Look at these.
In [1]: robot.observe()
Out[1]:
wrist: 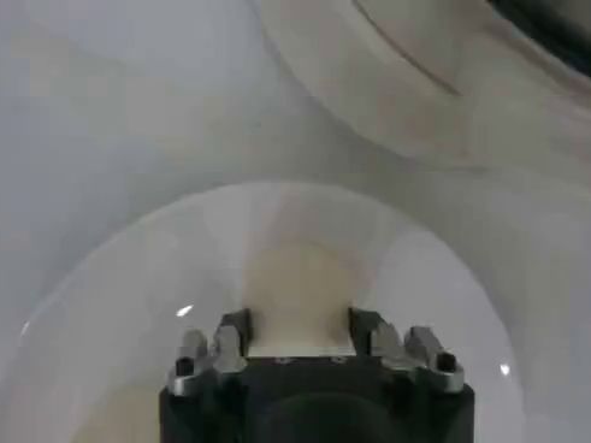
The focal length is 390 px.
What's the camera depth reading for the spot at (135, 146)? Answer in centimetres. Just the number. 22.4
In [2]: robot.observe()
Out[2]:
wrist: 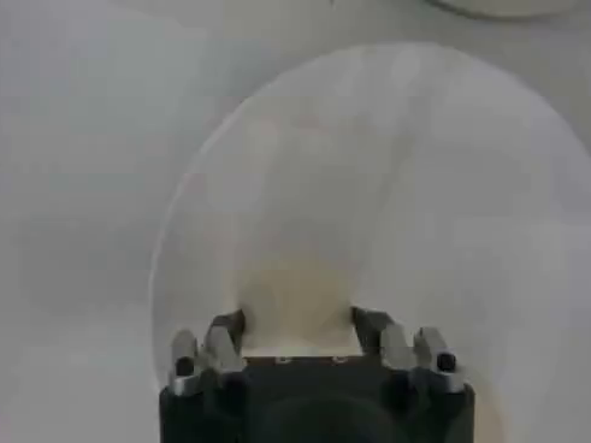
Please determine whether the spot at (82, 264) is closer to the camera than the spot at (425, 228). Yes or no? yes
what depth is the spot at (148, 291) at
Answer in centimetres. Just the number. 21.6
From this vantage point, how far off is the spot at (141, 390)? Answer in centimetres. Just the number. 22.6
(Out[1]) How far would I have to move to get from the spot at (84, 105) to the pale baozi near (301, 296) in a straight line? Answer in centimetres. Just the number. 16.3
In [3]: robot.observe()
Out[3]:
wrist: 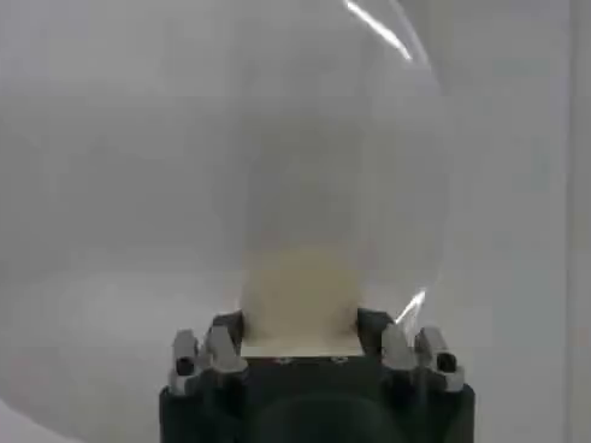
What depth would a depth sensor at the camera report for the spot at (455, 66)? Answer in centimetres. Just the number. 27.9
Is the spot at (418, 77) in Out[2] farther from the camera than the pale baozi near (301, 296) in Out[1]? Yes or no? yes
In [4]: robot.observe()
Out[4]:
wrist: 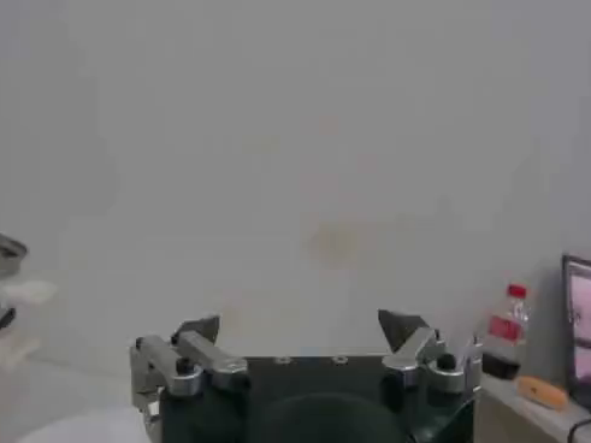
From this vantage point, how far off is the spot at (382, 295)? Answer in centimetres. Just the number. 73.0
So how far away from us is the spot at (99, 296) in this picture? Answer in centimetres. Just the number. 66.2
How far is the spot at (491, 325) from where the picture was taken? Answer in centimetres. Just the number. 72.1
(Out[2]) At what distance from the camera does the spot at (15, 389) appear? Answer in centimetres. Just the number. 21.3
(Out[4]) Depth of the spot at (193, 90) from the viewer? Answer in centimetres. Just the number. 67.1
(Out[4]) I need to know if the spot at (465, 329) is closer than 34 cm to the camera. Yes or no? no
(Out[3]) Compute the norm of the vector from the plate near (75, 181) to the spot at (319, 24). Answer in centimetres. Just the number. 16.5
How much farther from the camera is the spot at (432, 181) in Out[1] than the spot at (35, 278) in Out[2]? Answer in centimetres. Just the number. 5.0
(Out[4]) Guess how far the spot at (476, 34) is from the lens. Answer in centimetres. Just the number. 72.9
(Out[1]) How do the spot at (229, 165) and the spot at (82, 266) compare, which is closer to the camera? spot at (82, 266)
